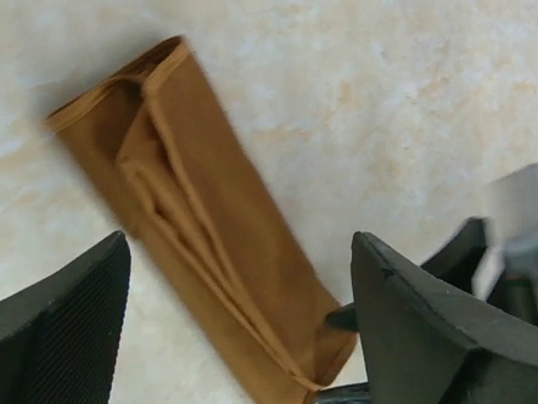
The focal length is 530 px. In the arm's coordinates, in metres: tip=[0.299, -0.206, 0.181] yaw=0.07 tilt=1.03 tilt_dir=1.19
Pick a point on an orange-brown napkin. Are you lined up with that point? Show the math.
Orange-brown napkin: at (144, 132)
Spot straight below the gripper: (59, 215)
Gap right in the picture ≈ 0.029 m
Gap up in the picture ≈ 0.044 m
Picture right, in the arm's axes = (cos(yaw), sin(yaw)) = (cos(0.07), sin(0.07)) = (0.998, 0.070)
Picture up, in the arm's axes = (-sin(yaw), cos(yaw)) = (-0.070, 0.998)
Move = gap right · picture right + gap up · picture up = 0.029 · (0.998, 0.070) + 0.044 · (-0.070, 0.998) = (0.026, 0.046) m
New position = tip + move = (0.299, -0.206) + (0.026, 0.046) = (0.325, -0.160) m
Length of the move = √(0.026² + 0.046²) = 0.053 m
Lined up (within 0.02 m)? 0.053 ≥ 0.02, so no
